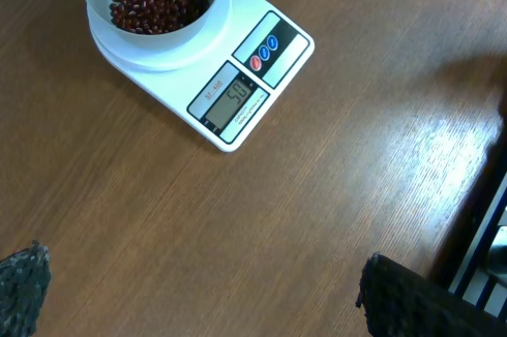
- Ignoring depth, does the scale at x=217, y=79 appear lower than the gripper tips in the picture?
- no
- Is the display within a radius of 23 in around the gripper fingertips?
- yes
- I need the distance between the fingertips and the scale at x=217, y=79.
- approximately 10.2 in
